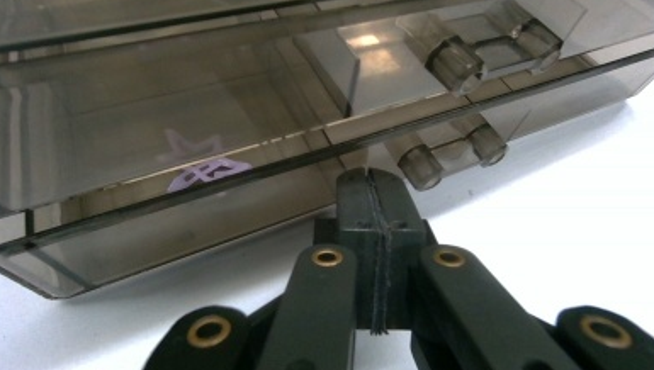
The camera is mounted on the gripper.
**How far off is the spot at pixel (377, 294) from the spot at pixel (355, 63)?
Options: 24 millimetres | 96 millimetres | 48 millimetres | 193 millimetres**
48 millimetres

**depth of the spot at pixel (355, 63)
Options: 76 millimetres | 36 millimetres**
76 millimetres

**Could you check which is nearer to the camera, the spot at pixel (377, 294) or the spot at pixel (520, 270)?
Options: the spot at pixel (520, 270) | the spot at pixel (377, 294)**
the spot at pixel (377, 294)

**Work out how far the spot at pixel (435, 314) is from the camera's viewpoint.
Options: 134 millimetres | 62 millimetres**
62 millimetres

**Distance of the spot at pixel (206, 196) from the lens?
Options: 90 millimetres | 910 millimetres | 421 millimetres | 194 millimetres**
90 millimetres

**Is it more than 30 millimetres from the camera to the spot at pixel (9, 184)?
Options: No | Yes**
Yes

